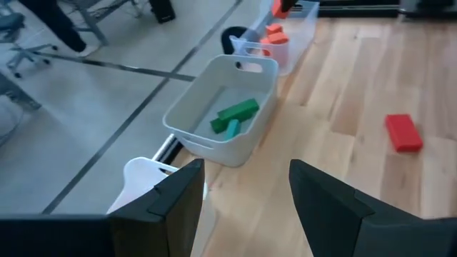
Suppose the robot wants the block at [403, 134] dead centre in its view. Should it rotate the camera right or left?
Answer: right
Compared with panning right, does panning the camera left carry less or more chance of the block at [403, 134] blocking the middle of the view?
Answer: less
